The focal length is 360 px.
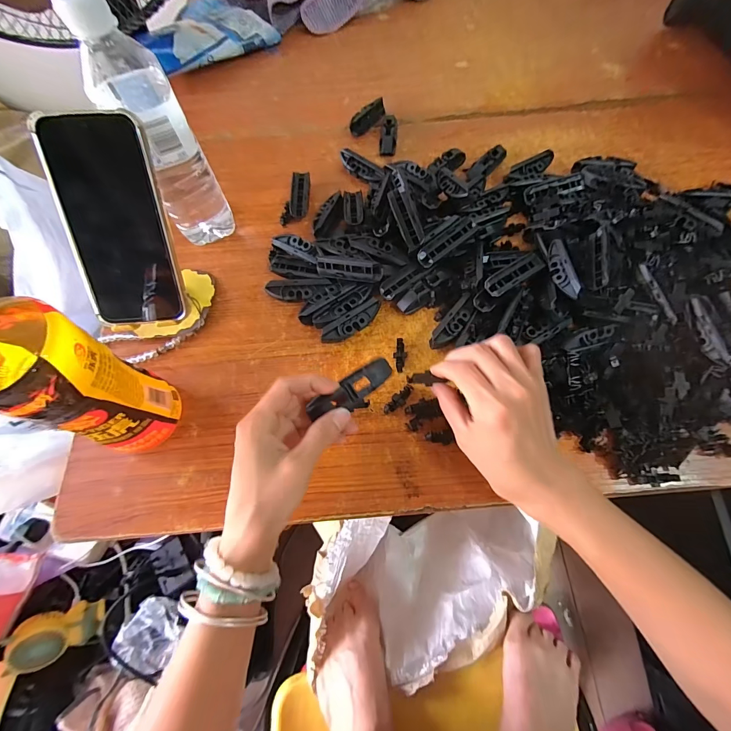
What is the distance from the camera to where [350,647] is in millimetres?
420

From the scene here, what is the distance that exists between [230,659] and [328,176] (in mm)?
502

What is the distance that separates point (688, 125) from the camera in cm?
46.5

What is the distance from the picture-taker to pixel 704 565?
0.55 meters

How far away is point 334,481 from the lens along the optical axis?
12.45 inches

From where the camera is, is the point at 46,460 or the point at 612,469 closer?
the point at 612,469

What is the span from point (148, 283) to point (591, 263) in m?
0.48

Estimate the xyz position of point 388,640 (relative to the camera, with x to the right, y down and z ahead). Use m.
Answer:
(0.030, 0.343, 0.451)

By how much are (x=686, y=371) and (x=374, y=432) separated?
291 mm

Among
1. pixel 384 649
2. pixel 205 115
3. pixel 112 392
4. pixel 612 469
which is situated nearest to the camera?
pixel 112 392

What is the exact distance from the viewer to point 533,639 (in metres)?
0.42

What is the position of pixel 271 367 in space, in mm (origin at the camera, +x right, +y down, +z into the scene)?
(-95, 2, 365)

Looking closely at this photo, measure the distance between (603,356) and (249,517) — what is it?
0.33m

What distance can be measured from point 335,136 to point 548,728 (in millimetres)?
741

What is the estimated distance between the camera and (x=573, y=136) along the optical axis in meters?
0.47

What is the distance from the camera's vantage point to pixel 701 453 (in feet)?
1.01

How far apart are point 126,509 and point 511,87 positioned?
0.71 m

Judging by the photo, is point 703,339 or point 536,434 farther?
point 703,339

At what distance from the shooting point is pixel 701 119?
469mm

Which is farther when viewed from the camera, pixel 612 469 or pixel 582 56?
pixel 582 56

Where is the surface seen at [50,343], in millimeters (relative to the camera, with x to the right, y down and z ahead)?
(-181, -13, 209)

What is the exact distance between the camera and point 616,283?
33.9 cm

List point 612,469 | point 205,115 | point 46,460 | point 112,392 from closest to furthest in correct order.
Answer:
point 112,392 < point 612,469 < point 46,460 < point 205,115
